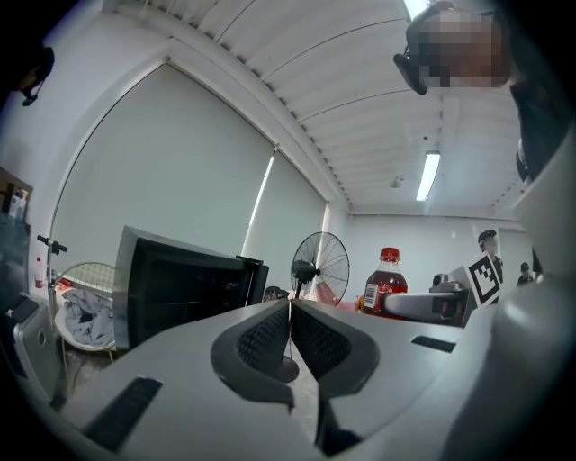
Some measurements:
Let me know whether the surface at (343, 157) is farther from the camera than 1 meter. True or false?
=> True.
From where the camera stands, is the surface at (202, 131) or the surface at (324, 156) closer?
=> The surface at (202, 131).
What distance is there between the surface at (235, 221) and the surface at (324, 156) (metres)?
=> 1.9 meters.
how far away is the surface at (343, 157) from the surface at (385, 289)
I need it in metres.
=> 2.6 meters.
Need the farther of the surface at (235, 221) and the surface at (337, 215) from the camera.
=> The surface at (337, 215).
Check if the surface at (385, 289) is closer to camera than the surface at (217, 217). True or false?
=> True.
